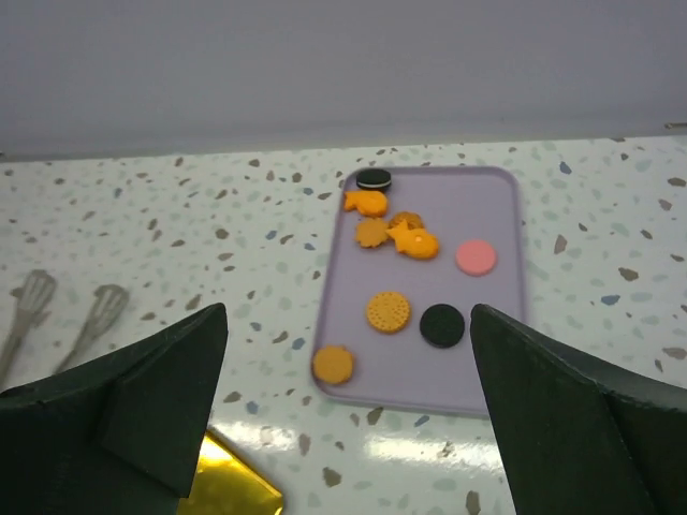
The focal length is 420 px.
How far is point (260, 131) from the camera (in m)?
0.63
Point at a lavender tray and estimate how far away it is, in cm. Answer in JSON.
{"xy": [466, 203], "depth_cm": 52.5}
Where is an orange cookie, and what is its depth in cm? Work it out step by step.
Pixel: (388, 311)
Edges: (366, 312), (410, 312)
Span in the image = 410 - 366 = 44 px
Real span ≈ 4.8 cm
Depth = focal length · real span / span in the image = 420 · 4.8 / 44 = 45.8 cm
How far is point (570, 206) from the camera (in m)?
0.50
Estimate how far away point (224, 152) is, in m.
0.65
